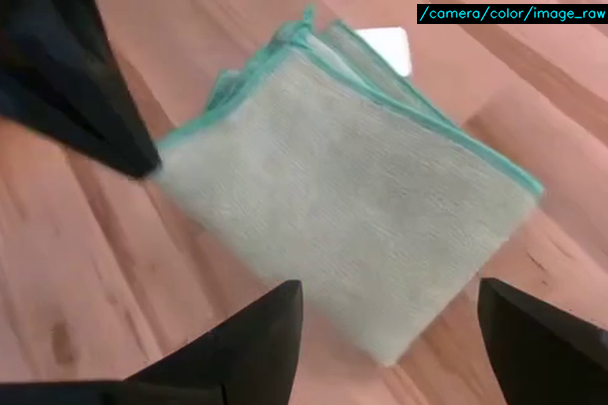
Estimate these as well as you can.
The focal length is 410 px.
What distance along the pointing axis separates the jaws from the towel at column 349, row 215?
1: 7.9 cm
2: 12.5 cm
2
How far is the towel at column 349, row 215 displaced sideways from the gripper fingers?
left: 1.4 cm
